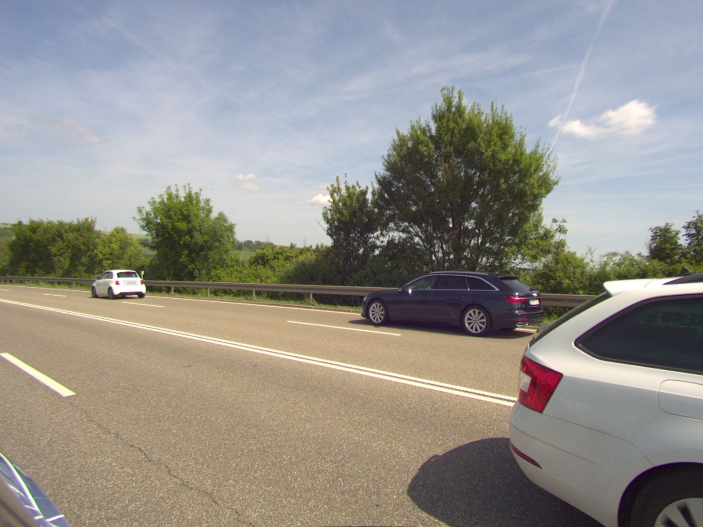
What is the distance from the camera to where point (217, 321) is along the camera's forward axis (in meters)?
13.2

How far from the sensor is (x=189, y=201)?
30.3m

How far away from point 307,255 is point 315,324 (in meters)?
13.3

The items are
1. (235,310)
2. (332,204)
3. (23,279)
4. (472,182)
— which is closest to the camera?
(472,182)

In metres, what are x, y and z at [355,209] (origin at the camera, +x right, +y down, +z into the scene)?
(0.21, -2.32, 19.40)

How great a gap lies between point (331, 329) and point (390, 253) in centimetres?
771

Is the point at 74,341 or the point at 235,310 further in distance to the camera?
the point at 235,310

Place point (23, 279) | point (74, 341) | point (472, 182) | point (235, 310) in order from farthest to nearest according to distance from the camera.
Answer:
point (23, 279) → point (235, 310) → point (472, 182) → point (74, 341)

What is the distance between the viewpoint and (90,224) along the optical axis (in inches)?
1719

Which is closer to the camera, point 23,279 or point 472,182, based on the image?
point 472,182

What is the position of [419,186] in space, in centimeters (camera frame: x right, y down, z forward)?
(269, -292, 1707)

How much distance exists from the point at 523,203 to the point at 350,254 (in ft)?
27.5

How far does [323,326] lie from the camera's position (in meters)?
11.7

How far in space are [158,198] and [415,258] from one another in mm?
20269

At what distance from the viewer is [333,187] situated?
20202 mm

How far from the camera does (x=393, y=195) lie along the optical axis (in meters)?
18.7

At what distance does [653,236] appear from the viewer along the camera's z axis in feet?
43.5

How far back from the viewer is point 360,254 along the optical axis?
21386 mm

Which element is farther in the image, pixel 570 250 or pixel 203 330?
pixel 570 250

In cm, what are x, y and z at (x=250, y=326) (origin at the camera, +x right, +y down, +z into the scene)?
(-270, 163, 1185)

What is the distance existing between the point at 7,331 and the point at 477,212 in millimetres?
14337

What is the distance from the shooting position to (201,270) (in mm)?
29877

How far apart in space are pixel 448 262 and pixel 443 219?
6.22 ft
